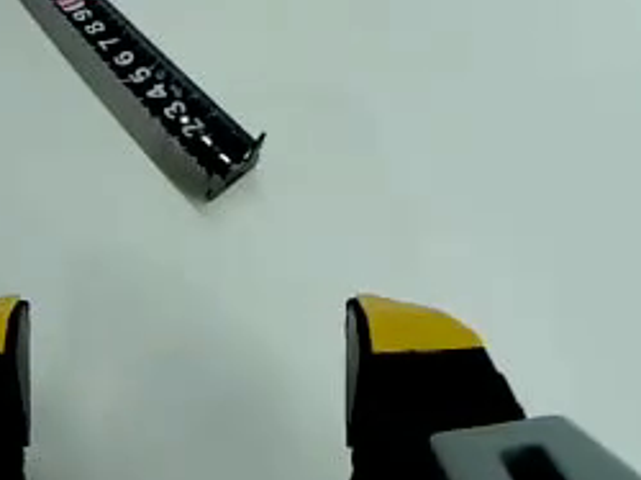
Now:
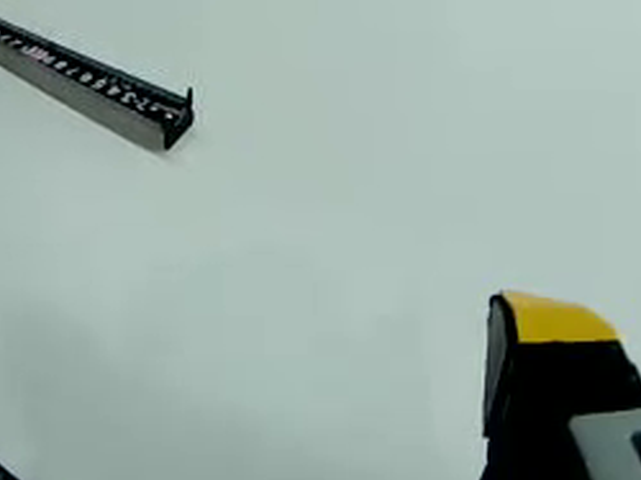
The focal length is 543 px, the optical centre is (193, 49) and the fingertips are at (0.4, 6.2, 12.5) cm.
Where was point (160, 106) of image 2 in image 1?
[215, 139]
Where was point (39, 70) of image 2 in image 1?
[65, 28]
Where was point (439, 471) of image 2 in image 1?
out of view
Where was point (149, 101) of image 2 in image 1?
[203, 126]
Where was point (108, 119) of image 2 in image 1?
[140, 131]
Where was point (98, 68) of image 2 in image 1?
[145, 48]
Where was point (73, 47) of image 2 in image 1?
[117, 5]
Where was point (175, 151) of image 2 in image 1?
[219, 204]
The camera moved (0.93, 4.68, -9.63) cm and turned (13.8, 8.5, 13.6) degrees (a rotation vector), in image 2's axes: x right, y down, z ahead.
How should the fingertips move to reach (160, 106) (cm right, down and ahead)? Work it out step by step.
In image 1: (215, 139)
Lens distortion: small
Without the rotation = (215, 139) rotated by (-13.8, -8.5, -13.6) degrees = (172, 283)
Parallax in y = 283 − 106 = 177 px
Pixels from centre = 283 − 49 = 234 px
Depth = (focal length × move down − pixels from centre × move ahead) / parallax = (543 × 4.68 − 234 × (-9.63)) / 177 = (2541.24 − (-2253.42)) / 177 = 4794.66 / 177 = 27.1 cm
Right of the camera = (x − centre x) × depth / focal length = (160 − 193) × 27.1 / 543 = -1.6 cm
Down from the camera = (y − centre y) × depth / focal length = (106 − 49) × 27.1 / 543 = 2.8 cm
Offset = (right, down, depth) − fingertips = (-1.6, 2.8, 27.1) − (0.4, 6.2, 12.5) = (-2.0, -3.4, 14.6) cm
Between the fingers? no
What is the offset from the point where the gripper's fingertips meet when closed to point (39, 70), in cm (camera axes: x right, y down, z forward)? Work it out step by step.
In image 1: (65, 28)
Lens distortion: small
Without the rotation = (65, 28) rotated by (-13.8, -8.5, -13.6) degrees = (-14, 205)
Parallax in y = 205 − 70 = 135 px
Pixels from centre = 205 − 49 = 156 px
Depth = (focal length × move down − pixels from centre × move ahead) / parallax = (543 × 4.68 − 156 × (-9.63)) / 135 = (2541.24 − (-1502.28)) / 135 = 4043.52 / 135 = 30.0 cm
Right of the camera ≈ -8.7 cm
Down from the camera ≈ 1.2 cm
Offset = (right, down, depth) − fingertips = (-8.7, 1.2, 30.0) − (0.4, 6.2, 12.5) = (-9.1, -5.0, 17.5) cm
Between the fingers? no
